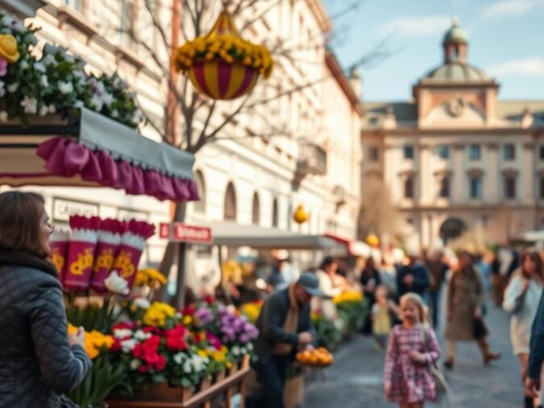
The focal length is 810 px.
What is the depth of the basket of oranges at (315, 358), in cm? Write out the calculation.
Opposite edges: (295, 357), (333, 357)
Real size ≈ 35.5 cm
Apparent size = 333 - 295 = 38 px
Depth = focal length * real size / apparent size = 810 * 35.5 / 38 = 756.7 cm
